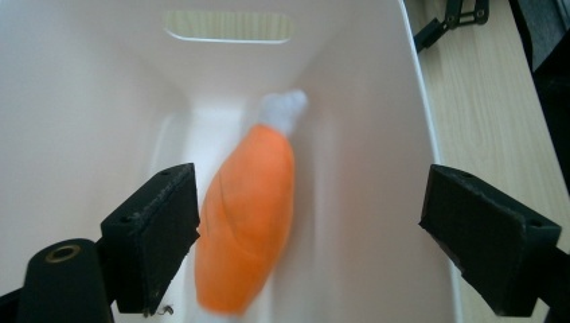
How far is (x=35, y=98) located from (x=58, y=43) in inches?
1.32

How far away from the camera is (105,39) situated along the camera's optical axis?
184 millimetres

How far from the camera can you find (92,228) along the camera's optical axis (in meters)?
0.20

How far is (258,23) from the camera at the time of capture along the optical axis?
0.31m

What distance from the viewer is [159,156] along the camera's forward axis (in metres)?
0.25

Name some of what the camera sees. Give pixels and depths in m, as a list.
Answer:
- slot handle [229,24]: 0.308 m
- orange carrot-shaped soft toy [249,213]: 0.188 m

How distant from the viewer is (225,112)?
267mm

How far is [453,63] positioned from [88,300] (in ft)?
1.14

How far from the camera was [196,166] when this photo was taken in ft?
0.84

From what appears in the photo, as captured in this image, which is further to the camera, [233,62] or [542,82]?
[542,82]

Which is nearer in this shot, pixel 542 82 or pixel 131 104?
pixel 131 104

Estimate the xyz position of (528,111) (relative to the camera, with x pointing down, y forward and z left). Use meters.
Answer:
(-0.049, 0.282, -0.240)

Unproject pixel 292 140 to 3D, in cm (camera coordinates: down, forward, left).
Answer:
(-1.8, 26.3, -0.8)

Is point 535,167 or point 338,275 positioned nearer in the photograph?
point 338,275

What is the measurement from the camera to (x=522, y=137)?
0.27 m

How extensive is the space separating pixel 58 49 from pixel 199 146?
122 mm

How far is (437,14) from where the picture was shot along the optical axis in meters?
0.31

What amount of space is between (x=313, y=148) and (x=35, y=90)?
7.55 inches
